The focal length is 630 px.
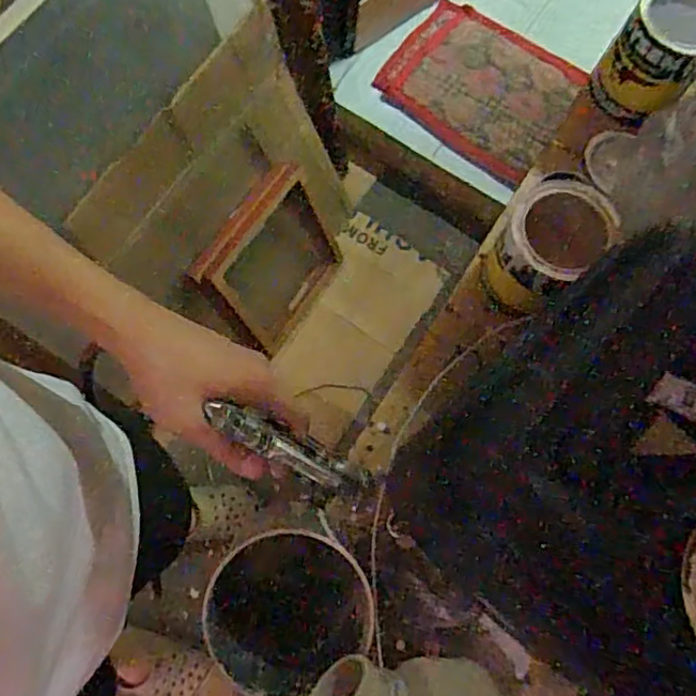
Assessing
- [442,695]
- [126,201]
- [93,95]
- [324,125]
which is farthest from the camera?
[324,125]

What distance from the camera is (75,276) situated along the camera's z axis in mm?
372

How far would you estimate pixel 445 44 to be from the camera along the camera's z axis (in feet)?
4.922

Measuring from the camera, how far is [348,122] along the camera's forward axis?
56.81 inches

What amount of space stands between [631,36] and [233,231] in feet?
2.396

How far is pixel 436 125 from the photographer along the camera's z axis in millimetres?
1474

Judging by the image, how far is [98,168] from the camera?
0.970 m

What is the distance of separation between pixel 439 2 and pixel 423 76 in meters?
0.222

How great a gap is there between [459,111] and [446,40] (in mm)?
183

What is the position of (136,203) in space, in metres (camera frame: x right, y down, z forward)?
(-0.357, -0.244, 1.036)

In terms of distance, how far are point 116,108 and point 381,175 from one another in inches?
27.55

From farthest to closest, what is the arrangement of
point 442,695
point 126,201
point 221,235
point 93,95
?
point 221,235 > point 126,201 > point 93,95 > point 442,695

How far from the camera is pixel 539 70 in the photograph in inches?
58.85

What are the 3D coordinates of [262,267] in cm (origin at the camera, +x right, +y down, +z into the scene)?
(-17.3, -16.3, 125.1)

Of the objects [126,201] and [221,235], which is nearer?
[126,201]

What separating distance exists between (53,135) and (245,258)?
1.346 feet

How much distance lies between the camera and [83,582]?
16.26 inches

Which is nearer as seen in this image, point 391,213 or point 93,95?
point 93,95

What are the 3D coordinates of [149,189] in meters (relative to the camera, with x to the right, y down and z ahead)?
(-0.335, -0.267, 1.034)

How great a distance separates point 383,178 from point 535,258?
938 mm

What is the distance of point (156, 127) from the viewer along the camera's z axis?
0.974 m

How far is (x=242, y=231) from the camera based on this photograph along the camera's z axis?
47.41 inches

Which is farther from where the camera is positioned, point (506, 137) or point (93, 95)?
point (506, 137)
